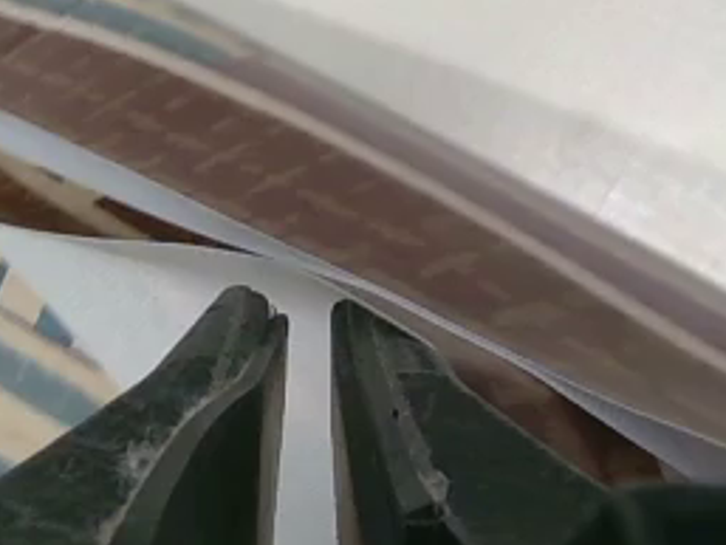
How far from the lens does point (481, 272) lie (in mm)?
194

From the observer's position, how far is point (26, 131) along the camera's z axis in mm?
231

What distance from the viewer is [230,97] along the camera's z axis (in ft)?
0.763

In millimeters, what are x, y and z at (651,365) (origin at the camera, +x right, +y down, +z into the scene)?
(46, 15, 176)

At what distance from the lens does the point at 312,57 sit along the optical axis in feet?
0.805

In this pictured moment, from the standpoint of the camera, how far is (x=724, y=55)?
0.631 ft

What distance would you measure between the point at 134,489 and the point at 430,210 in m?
0.135

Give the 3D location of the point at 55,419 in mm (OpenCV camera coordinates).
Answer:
(-69, 33, 248)

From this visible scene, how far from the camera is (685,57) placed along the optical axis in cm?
19.7

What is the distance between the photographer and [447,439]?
0.089 m

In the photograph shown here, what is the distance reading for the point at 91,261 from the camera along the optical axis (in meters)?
0.245

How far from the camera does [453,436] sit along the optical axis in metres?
0.090

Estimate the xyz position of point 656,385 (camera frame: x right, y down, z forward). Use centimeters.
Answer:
(4.6, 1.7, 17.2)
